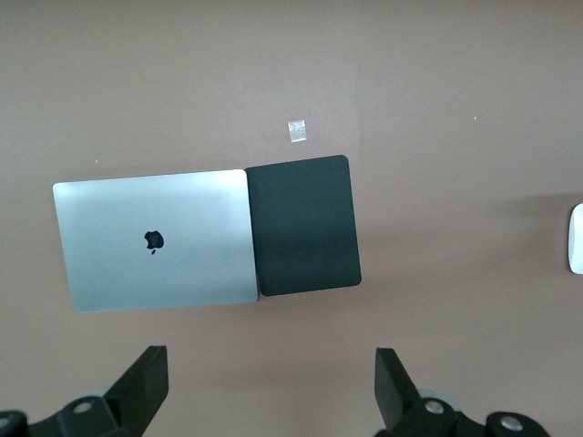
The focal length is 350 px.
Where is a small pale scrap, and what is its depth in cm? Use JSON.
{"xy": [296, 127], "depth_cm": 52.8}
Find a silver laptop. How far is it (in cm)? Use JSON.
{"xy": [150, 241], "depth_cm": 54.2}
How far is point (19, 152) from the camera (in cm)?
54.3
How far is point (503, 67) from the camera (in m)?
0.509
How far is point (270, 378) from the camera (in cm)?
59.1
